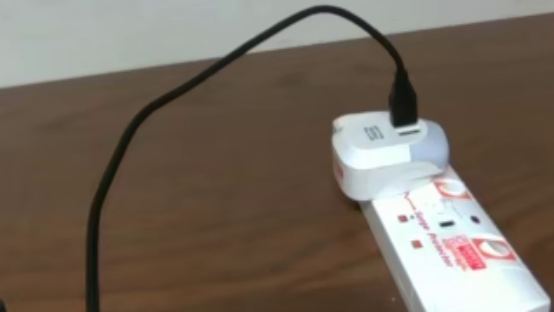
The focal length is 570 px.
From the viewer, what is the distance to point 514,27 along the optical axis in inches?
24.84

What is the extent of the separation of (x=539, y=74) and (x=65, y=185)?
43.3 cm

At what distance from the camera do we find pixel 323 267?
13.50 inches

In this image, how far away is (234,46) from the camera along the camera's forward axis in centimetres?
62.7

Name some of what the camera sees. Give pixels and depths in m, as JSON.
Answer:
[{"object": "charger", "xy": [91, 295], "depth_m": 0.338}]

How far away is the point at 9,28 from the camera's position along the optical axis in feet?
1.906

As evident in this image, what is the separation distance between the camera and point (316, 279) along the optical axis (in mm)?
335

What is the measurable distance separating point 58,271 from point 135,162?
0.121 metres

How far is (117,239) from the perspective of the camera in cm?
38.1

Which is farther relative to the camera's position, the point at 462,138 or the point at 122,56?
the point at 122,56

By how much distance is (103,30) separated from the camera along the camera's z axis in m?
0.596

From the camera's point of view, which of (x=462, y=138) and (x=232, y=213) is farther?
(x=462, y=138)

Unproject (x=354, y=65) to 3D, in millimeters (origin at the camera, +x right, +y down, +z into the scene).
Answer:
(79, -93, 578)

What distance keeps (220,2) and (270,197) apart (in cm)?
28.1

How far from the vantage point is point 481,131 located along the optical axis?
456 millimetres

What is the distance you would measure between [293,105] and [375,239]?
19.3 cm

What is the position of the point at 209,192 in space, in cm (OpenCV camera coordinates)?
(-4.9, 2.7, 41.6)

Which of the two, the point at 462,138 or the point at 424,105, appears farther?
the point at 424,105
